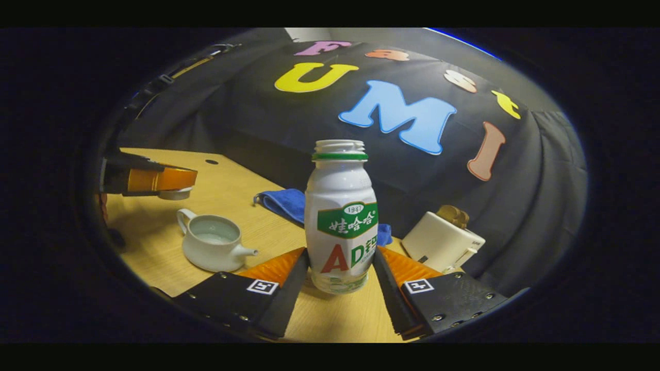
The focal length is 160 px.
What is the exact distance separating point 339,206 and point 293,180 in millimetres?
507

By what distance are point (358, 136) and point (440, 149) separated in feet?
0.985

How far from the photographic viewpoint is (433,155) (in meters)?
0.425

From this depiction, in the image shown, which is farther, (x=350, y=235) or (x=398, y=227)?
(x=398, y=227)

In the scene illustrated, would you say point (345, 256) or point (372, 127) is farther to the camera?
point (372, 127)

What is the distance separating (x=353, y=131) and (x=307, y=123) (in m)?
0.178

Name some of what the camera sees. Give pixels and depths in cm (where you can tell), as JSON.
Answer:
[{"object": "teapot", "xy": [211, 247]}, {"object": "bottle", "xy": [340, 206], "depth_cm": 9.9}, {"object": "counter", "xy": [154, 242]}]

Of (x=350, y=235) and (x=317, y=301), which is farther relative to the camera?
(x=317, y=301)

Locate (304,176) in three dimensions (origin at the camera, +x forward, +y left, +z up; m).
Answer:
(0.562, 0.092, 0.089)

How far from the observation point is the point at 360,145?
0.104 metres

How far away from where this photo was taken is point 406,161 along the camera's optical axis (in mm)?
457

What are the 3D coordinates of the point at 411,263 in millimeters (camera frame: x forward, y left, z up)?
(99, -64, -59)

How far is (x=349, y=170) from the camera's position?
10.3cm

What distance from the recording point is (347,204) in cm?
10.0

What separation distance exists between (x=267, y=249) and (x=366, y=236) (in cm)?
17.6

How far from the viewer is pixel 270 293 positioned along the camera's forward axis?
0.197ft

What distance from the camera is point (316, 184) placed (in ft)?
0.350

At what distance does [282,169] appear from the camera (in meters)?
0.582
